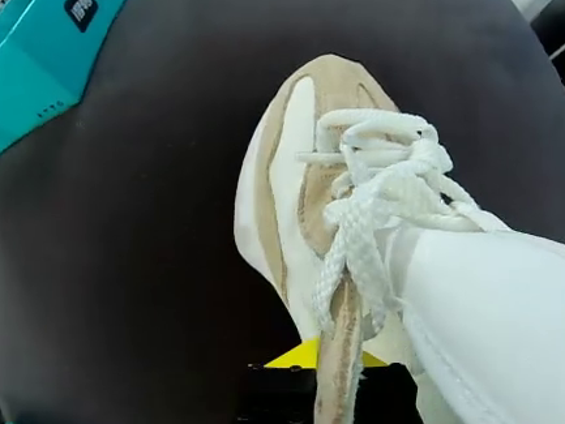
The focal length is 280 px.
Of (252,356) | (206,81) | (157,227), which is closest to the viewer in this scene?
(252,356)

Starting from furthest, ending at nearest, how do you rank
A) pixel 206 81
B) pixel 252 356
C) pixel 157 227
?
1. pixel 206 81
2. pixel 157 227
3. pixel 252 356

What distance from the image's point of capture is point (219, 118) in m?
0.217

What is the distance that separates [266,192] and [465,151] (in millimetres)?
185

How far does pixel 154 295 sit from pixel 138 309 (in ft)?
0.069

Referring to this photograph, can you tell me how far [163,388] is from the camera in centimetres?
17.9

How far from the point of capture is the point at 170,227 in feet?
0.664

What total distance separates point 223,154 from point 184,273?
9.5 cm

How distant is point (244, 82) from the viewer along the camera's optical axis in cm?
22.2

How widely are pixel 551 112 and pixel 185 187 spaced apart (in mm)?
423

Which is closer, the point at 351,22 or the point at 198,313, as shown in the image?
the point at 198,313

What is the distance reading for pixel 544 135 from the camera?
0.201 meters

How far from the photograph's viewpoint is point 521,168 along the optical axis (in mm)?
196

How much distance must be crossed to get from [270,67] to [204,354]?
0.796 feet

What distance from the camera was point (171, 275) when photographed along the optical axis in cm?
19.6

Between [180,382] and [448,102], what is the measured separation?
0.339 metres

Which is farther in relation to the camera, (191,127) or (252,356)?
(191,127)

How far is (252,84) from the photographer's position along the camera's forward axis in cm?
22.1

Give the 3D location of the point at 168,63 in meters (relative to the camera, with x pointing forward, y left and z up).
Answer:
(0.234, 0.120, 0.150)

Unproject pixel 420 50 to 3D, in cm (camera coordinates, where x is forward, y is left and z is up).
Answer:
(22.3, -13.3, 17.2)

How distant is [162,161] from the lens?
0.213 metres

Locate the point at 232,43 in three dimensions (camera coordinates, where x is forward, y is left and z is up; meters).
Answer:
(0.233, 0.055, 0.165)

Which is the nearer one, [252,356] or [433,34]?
[252,356]
